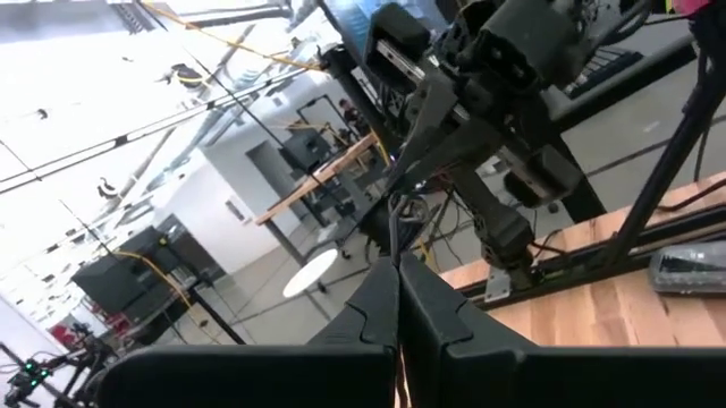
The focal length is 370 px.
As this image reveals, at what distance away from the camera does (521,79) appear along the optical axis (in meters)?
0.230

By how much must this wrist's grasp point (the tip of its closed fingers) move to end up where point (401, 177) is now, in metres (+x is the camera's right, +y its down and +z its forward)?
(0.013, -0.039, 0.135)

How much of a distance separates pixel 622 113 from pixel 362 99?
239.2cm

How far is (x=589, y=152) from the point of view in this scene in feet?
7.936

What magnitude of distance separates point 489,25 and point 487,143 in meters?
0.071

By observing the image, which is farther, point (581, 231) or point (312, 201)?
point (312, 201)

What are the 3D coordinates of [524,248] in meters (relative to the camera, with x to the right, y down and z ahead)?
(0.280, 0.073, 0.647)

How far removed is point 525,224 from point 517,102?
1.350ft

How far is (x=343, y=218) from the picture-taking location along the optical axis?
384.4 cm

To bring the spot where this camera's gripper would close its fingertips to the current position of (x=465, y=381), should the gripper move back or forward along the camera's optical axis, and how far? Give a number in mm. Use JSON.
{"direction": "back", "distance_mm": 53}

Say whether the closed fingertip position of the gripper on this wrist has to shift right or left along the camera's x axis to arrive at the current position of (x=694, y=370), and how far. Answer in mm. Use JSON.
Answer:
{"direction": "right", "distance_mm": 21}

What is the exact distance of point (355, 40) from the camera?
0.907m

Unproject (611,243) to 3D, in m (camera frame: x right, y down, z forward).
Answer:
(0.382, 0.055, 0.565)

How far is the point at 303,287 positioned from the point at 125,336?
1361 millimetres

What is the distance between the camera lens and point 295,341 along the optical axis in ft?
9.794

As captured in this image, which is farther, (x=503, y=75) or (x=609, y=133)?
(x=609, y=133)

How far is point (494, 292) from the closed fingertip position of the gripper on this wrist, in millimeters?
642

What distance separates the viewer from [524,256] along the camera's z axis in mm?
650

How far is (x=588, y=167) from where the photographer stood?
226.7 cm

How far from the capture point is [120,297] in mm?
2353

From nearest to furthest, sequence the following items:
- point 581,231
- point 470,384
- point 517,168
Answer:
point 470,384
point 517,168
point 581,231

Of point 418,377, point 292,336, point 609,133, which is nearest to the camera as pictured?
point 418,377

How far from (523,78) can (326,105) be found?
4.816m

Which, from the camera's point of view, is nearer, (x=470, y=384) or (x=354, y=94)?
(x=470, y=384)

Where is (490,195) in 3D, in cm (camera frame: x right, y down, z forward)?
(20.9, -2.0, 61.6)

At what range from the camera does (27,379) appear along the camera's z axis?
222.6cm

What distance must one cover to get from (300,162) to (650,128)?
3.071 meters
